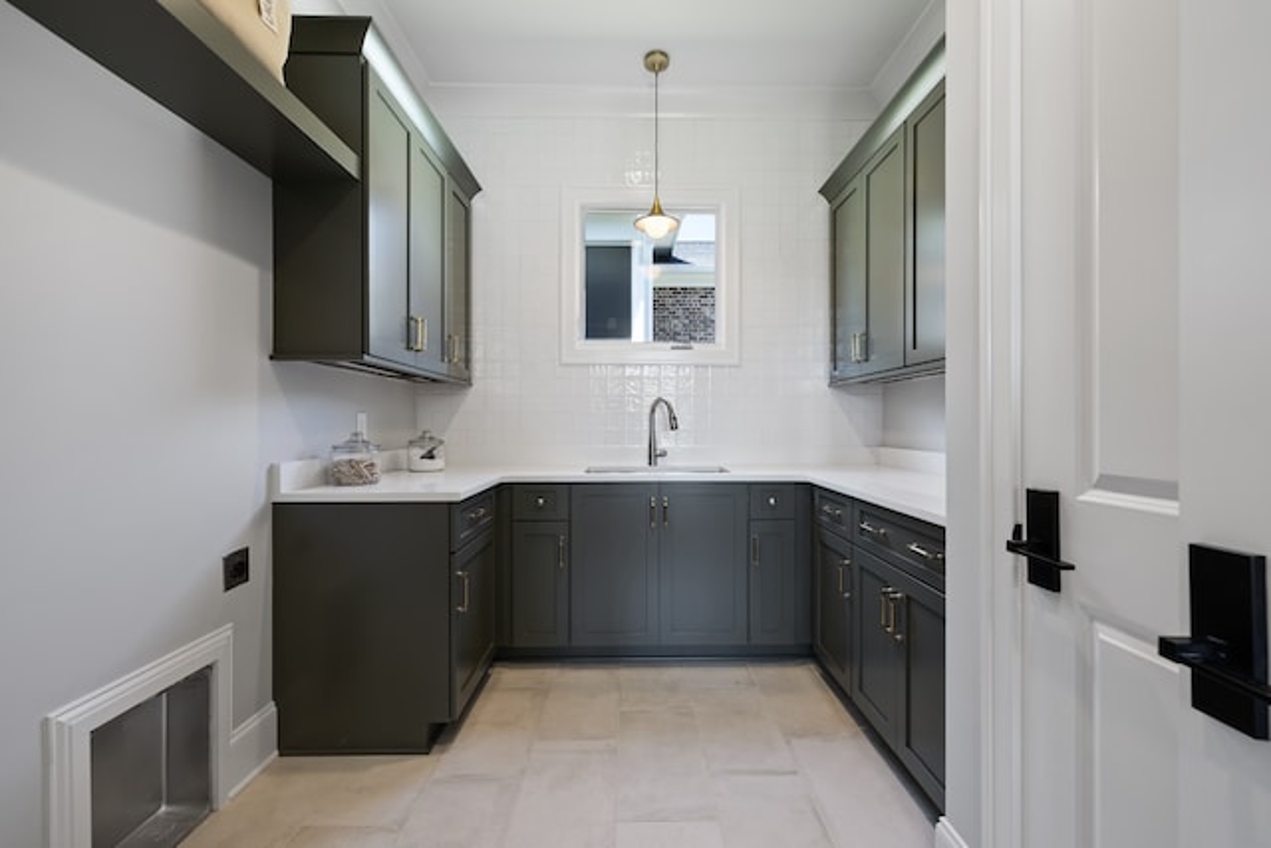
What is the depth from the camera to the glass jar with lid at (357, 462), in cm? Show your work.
Edges: (354, 431), (354, 486)
Real size across the view ~ 21.3 cm
Size in pixels = 486 - 431 = 55 px
Focal length ~ 600 px
Distance from the camera = focal length * real size / size in pixels = 600 * 21.3 / 55 = 232.4 cm
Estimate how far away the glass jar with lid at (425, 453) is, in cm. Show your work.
Edges: (425, 429), (425, 472)
Real size across the view ~ 20.6 cm
Size in pixels = 472 - 429 = 43 px
Distance from the camera = focal length * real size / size in pixels = 600 * 20.6 / 43 = 287.4 cm
